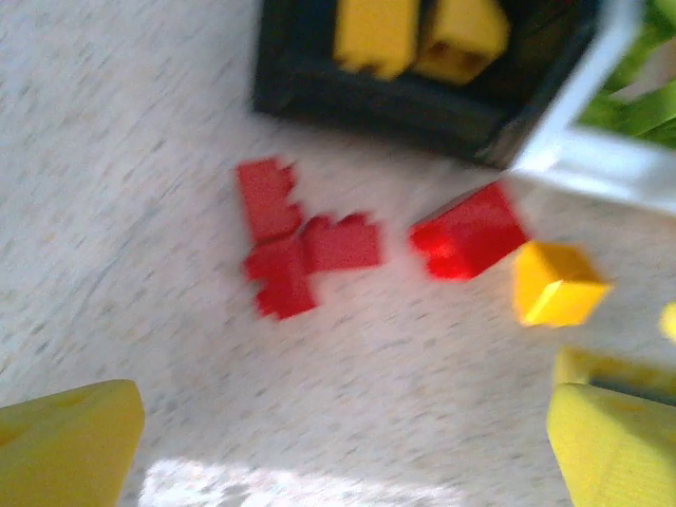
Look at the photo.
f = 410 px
Q1. Tell me the distance from the viewpoint to the black plastic bin at (x=370, y=100). Answer in cm. Just the number.
A1. 16.8

Q2. What distance separates the black plastic bin at (x=370, y=100) from the spot at pixel (x=571, y=95)? Answer in cm. Just the number.
A2. 8.0

Q3. How far is the spot at pixel (x=542, y=133) from me, looking through this camera? Answer in cm. Just the number.
A3. 17.4

Q4. How far away from the viewer does the spot at pixel (x=571, y=95) sit? Answer in cm. Just the number.
A4. 16.2

Q5. What is the distance between the camera and the spot at pixel (x=447, y=287)? Answer in cm. Just the number.
A5. 21.2

Q6. Find the distance between the spot at pixel (x=514, y=145) and the camera. Answer in cm. Just the number.
A6. 17.9

